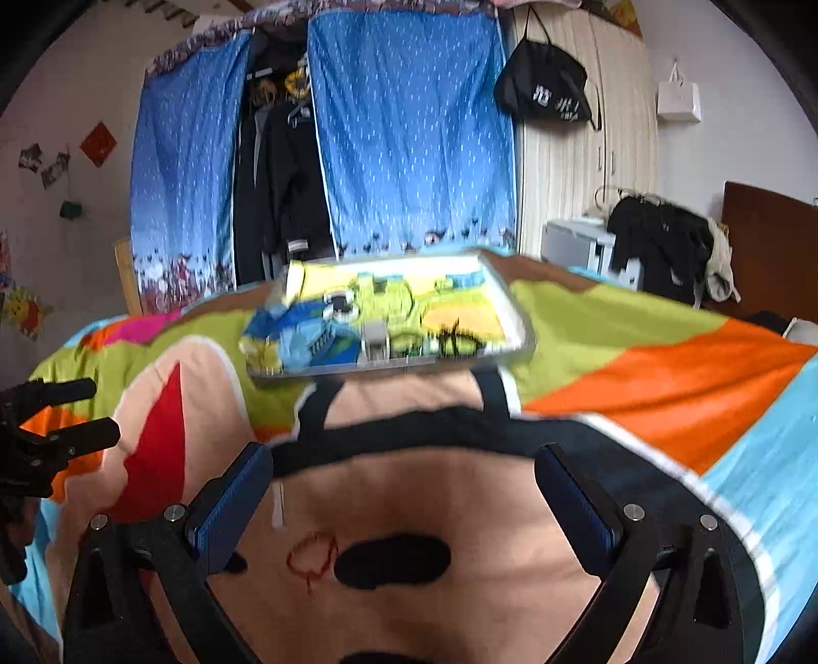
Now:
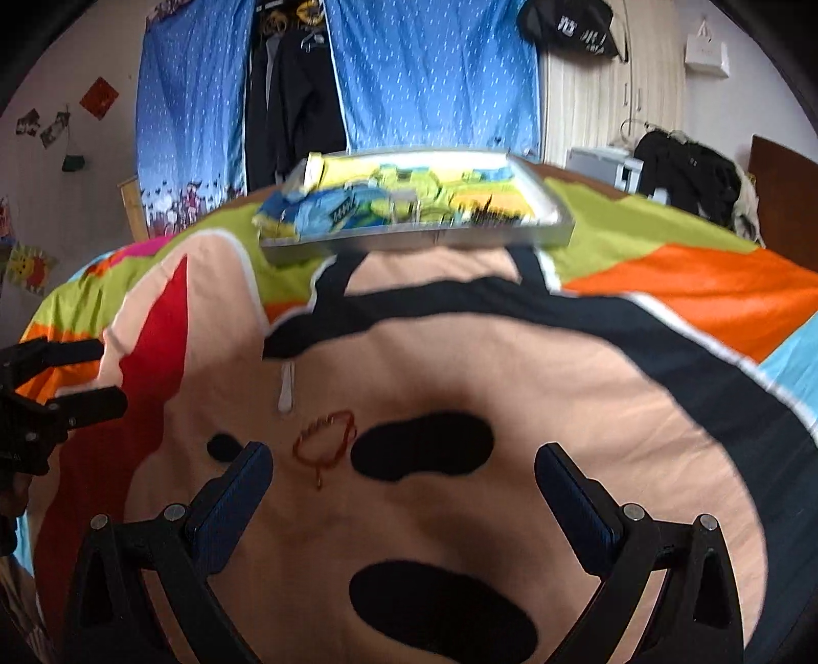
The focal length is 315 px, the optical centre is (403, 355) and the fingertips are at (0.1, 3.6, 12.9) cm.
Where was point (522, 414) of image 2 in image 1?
[476, 536]
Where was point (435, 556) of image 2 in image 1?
[402, 648]
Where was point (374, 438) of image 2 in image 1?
[352, 554]
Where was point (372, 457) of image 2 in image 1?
[351, 570]
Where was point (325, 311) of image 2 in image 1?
[308, 442]
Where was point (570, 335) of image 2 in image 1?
[524, 463]
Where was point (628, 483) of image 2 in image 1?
[559, 596]
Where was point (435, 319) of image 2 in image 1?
[405, 450]
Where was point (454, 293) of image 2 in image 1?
[422, 424]
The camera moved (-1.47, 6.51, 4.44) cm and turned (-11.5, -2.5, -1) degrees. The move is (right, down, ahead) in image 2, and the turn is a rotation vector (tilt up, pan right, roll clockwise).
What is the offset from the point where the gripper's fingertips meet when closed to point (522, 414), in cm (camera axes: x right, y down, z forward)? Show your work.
Same point in image 1: (476, 536)
Lens distortion: too large to triangulate
Depth by eye ≈ 21.0 cm
Right of the camera ≈ 8.4 cm
Down from the camera ≈ 4.2 cm
From the fingertips = (right, down, depth) − fingertips = (8.4, 4.2, 21.0) − (0.1, 3.6, 12.9) = (8.3, 0.6, 8.1) cm
Is that point where the fingertips would close? no
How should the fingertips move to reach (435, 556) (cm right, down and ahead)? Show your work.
Same point in image 1: (402, 648)
Lens distortion: too large to triangulate
Depth by eye ≈ 14.6 cm
Right of the camera ≈ 1.7 cm
Down from the camera ≈ 11.0 cm
From the fingertips = (right, down, depth) − fingertips = (1.7, 11.0, 14.6) − (0.1, 3.6, 12.9) = (1.6, 7.4, 1.7) cm
Is that point where the fingertips would close? no
